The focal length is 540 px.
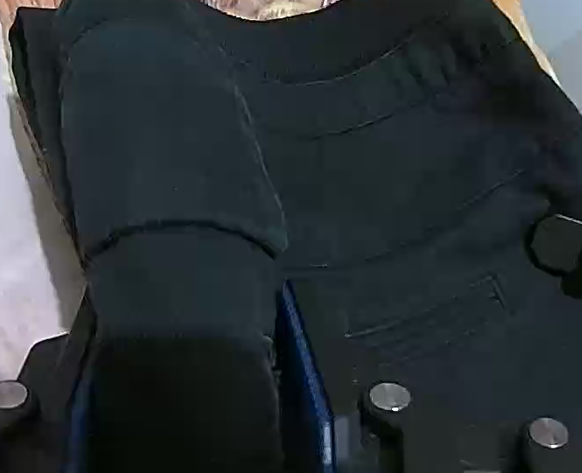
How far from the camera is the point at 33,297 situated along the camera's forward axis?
6.01 inches

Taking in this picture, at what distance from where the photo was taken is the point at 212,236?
0.10 meters

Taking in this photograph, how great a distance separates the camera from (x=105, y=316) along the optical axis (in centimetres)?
8.6

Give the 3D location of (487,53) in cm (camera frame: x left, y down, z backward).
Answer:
(-7.7, -6.6, -18.7)

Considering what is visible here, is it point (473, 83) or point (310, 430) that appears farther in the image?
point (473, 83)

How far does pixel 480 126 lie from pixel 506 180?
0.02 m

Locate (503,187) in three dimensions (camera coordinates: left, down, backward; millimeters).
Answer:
(-78, -15, -184)

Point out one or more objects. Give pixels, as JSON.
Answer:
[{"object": "folded black pants", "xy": [382, 139]}]

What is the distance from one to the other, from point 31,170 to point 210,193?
10.5 centimetres

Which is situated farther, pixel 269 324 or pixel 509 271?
pixel 509 271

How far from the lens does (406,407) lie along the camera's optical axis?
3.07 inches

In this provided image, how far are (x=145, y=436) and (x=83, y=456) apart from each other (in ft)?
0.04

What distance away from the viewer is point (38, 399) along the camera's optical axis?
7.3cm

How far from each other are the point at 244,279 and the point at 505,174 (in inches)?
5.08

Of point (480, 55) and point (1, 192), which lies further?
point (480, 55)

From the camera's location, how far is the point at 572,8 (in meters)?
1.12

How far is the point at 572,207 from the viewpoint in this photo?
183 millimetres

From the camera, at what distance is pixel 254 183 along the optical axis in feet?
0.35
